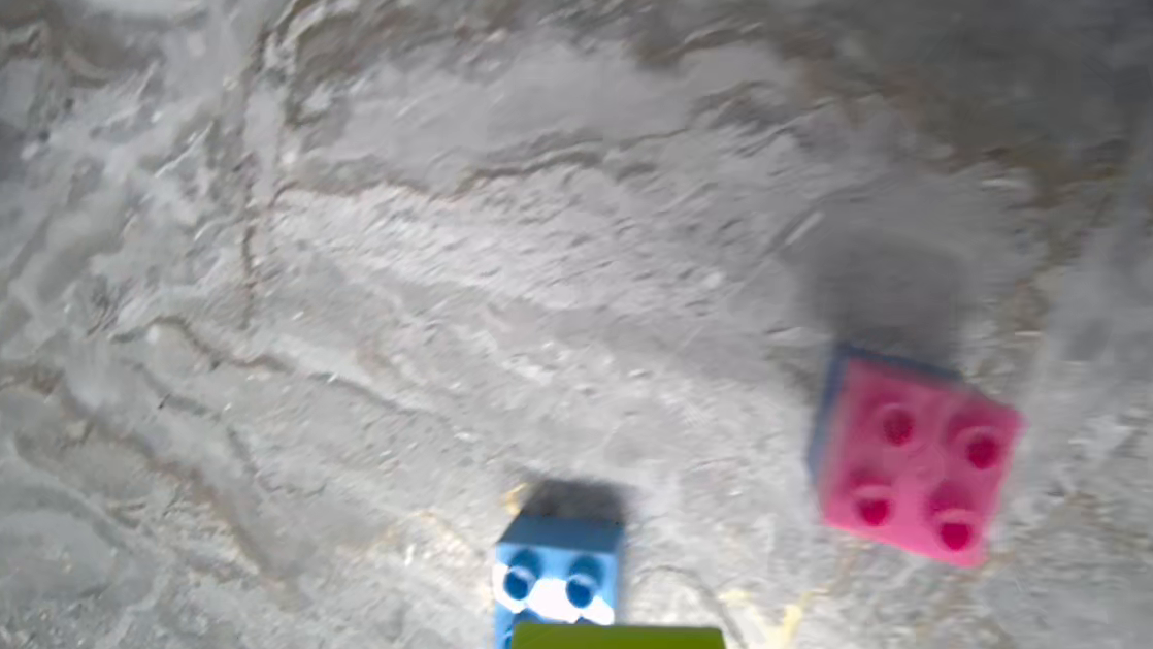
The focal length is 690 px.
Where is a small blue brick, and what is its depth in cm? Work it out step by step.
Location: (552, 555)
Edges: (495, 602), (616, 613)
Apparent span = sqrt((616 - 495)**2 + (613 - 602)**2) = 121 px
Real span ~ 3.1 cm
Depth = focal length * real span / apparent span = 690 * 3.1 / 121 = 17.7 cm
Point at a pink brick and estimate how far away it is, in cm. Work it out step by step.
Location: (923, 440)
Edges: (890, 543), (937, 380)
Apparent span = sqrt((937 - 890)**2 + (543 - 380)**2) = 170 px
Real span ~ 3.2 cm
Depth = focal length * real span / apparent span = 690 * 3.2 / 170 = 13.0 cm
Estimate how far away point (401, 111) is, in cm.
18.5
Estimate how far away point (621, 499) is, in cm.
18.9
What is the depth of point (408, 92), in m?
0.18
